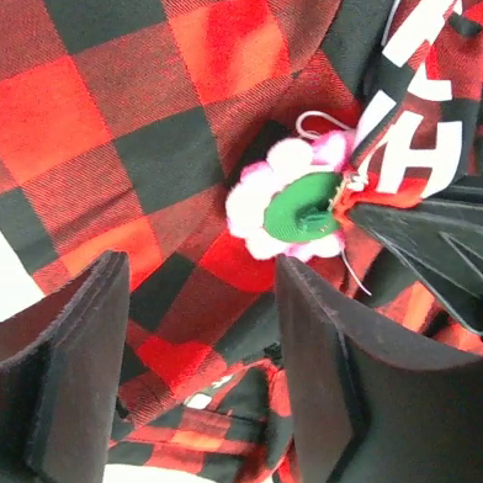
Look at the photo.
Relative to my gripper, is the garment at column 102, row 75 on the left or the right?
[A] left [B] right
A
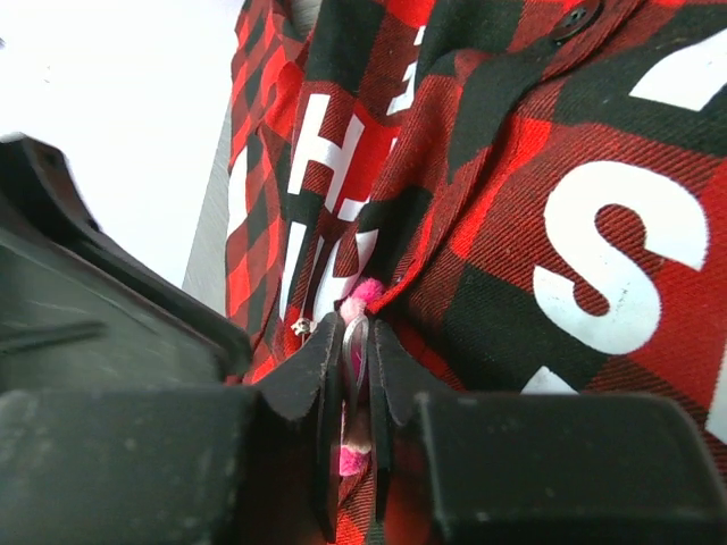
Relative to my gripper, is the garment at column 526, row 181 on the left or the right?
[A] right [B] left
A
